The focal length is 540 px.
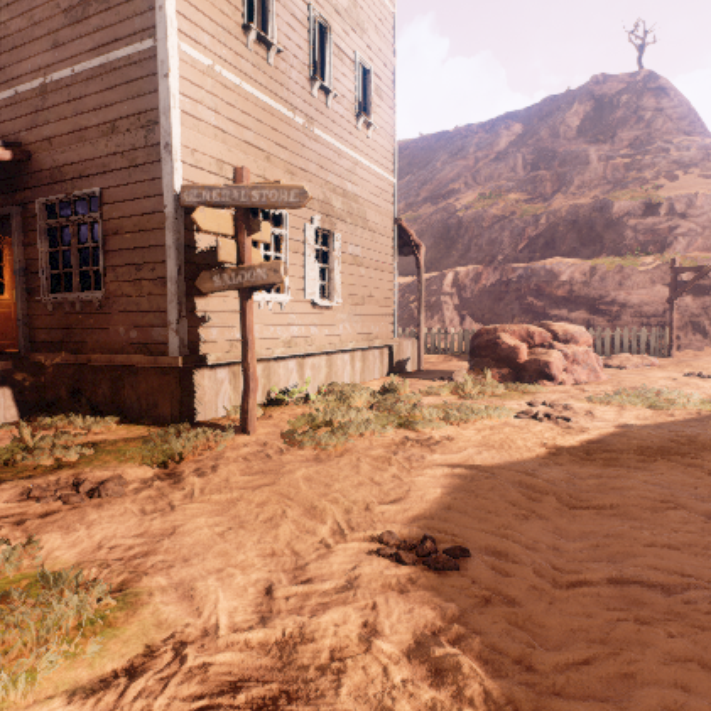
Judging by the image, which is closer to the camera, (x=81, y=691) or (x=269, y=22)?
(x=81, y=691)

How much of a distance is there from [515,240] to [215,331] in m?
23.6

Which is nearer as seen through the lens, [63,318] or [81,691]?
[81,691]

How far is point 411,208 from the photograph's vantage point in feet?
134

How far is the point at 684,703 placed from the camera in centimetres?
217

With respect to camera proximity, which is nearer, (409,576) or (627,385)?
(409,576)

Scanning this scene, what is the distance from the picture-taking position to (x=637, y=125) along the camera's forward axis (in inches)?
1630

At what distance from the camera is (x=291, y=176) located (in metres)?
9.45

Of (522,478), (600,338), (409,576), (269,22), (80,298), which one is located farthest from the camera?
(600,338)

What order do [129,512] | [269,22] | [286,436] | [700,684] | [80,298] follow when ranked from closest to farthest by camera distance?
[700,684]
[129,512]
[286,436]
[80,298]
[269,22]

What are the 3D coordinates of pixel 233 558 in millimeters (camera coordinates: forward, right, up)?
(3396, -792, -1314)

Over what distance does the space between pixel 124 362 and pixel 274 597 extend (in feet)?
17.4

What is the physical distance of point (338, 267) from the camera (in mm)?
11059

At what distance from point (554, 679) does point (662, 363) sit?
15781mm

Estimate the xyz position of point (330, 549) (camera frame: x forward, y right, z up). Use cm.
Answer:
(357, -18, -131)

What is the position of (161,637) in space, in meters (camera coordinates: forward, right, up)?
(2.49, -0.94, -1.36)

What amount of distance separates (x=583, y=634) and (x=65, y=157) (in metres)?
8.43

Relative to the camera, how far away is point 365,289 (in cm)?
1247

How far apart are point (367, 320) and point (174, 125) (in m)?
6.61

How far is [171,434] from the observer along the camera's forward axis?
6012mm

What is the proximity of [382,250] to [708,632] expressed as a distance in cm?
1138

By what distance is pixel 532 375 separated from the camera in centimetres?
1207

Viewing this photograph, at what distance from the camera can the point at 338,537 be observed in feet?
12.4
